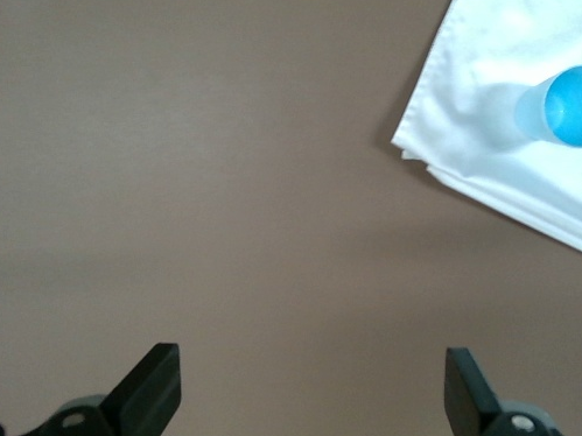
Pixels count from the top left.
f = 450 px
Q1. How far off is the small round bright-blue plastic cup at pixel (573, 110) from the hand's fingertips, in cm?
A1. 43.1

